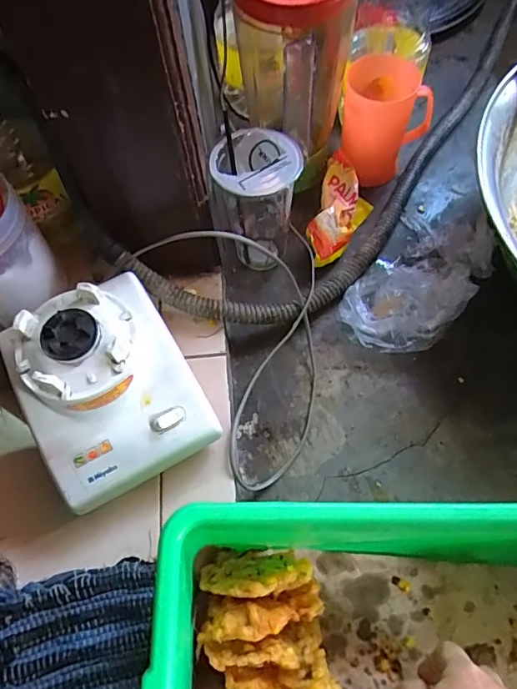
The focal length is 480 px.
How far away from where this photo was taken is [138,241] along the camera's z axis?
0.507 meters

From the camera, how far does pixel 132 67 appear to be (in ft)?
1.832

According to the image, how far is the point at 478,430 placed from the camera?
0.511 metres

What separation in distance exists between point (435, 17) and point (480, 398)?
1.955 feet

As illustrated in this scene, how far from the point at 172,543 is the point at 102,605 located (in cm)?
15.7

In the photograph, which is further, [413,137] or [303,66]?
[413,137]

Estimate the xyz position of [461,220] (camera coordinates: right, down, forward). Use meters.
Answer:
(0.235, -0.144, 0.559)

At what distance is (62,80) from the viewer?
1.767 ft

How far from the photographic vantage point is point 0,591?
422 millimetres

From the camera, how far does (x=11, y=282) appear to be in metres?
0.477

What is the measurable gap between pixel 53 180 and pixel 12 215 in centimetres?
8.6

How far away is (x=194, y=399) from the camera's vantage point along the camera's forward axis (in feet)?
1.423

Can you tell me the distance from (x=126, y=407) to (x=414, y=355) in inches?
12.42

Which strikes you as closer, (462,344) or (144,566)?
(144,566)

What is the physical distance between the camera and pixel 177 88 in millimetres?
356

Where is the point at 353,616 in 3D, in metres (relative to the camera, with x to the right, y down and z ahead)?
(0.082, 0.235, 0.418)

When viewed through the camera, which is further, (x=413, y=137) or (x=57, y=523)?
(x=413, y=137)

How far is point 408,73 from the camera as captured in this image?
0.593 metres

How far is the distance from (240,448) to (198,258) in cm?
21.0

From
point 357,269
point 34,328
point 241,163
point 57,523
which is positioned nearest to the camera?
point 34,328

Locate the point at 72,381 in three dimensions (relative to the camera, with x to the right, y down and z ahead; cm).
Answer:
(-15.0, 3.0, 38.9)

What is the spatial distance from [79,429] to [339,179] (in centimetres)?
42.0

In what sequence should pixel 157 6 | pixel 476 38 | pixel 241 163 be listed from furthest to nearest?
pixel 476 38, pixel 241 163, pixel 157 6
